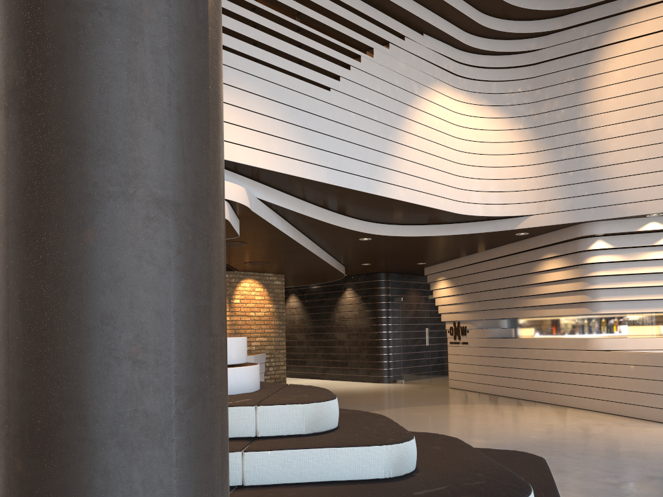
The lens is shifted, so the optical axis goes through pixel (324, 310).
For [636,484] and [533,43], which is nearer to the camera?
[636,484]

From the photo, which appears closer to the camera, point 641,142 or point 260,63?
point 260,63

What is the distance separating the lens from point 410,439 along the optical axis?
2875 mm

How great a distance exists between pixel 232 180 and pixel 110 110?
16.2 ft

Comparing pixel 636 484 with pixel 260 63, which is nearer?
pixel 636 484

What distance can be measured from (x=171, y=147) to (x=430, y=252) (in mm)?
10007

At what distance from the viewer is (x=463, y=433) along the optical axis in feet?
22.7

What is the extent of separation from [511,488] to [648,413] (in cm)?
608

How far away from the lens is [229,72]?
5336 millimetres

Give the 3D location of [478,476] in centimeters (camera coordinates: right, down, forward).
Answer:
(75, 81, 279)

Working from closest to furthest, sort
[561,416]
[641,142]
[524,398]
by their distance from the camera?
1. [641,142]
2. [561,416]
3. [524,398]

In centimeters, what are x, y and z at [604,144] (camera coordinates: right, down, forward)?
(376, -223, 767)

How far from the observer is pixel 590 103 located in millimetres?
7776

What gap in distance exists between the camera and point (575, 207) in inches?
309

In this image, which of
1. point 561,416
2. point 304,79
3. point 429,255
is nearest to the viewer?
point 304,79

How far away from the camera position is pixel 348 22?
21.8 feet

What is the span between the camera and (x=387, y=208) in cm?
755

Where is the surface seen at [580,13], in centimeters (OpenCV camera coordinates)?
(348, -405, 778)

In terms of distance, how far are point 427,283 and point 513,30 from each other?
625 cm

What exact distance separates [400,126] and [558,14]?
9.85 feet

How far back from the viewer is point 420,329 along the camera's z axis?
13.4m

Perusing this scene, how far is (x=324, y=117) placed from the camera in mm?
6199

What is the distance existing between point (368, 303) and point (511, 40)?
7.20 metres
